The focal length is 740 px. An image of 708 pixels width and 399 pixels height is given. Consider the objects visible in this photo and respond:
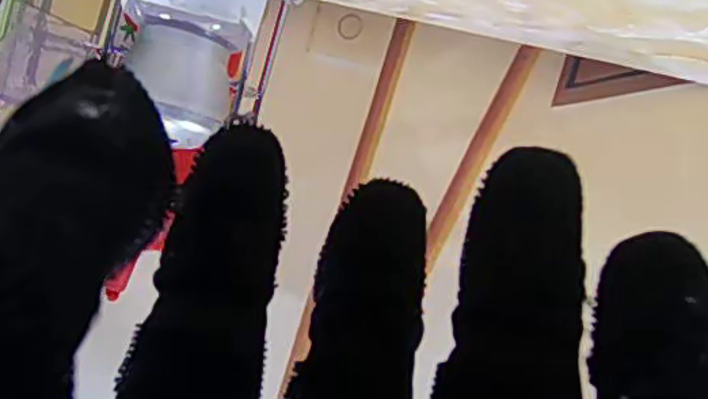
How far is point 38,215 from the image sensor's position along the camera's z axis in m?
0.07

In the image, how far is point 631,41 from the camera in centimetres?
34.4

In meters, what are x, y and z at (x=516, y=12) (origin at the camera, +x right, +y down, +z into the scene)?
(0.069, -0.082, 0.344)

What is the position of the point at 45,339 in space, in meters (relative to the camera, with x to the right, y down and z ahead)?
(-0.029, 0.013, 0.066)

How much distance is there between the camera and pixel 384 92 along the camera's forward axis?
43.1 cm

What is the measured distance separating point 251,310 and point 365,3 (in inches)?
11.63

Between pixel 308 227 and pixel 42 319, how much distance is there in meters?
0.37

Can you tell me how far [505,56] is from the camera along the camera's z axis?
0.42 m

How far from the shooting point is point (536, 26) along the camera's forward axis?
35.6cm

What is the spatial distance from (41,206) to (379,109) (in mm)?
368

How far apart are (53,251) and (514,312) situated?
0.08m

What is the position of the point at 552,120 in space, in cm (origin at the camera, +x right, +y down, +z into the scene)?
(10.2, -4.1, 40.9)

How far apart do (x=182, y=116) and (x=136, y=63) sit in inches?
0.80

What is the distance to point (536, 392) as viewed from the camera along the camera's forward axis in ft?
0.38

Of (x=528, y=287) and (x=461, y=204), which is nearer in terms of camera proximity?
(x=528, y=287)

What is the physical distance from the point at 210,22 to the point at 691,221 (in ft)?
0.92

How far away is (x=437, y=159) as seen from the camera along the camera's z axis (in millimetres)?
422

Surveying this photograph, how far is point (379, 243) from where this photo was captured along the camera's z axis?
5.09 inches

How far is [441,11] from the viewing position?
37.6 cm
